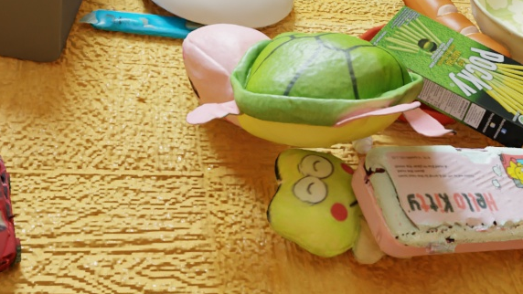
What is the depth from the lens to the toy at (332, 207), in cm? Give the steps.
Edge pixels: (282, 151), (380, 258)
Real size across the view ~ 10.4 cm
Apparent size = sqrt((380 - 282)**2 + (258 - 151)**2) = 145 px
Focal length ~ 840 px
Distance from the camera = focal length * real size / apparent size = 840 * 10.4 / 145 = 60.2 cm
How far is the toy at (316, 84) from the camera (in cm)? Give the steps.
Edge pixels: (190, 111), (451, 134)
Real size across the view ~ 19.1 cm
Apparent size = sqrt((451 - 190)**2 + (134 - 111)**2) = 262 px
Distance from the camera = focal length * real size / apparent size = 840 * 19.1 / 262 = 61.2 cm
